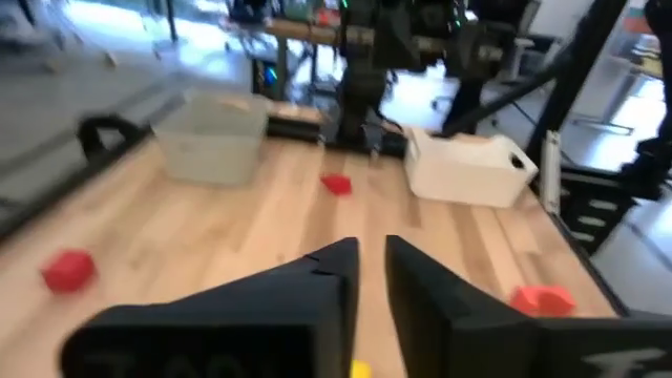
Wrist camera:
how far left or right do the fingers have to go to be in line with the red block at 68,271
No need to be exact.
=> 0.28 m left
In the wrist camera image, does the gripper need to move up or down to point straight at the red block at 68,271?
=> Down
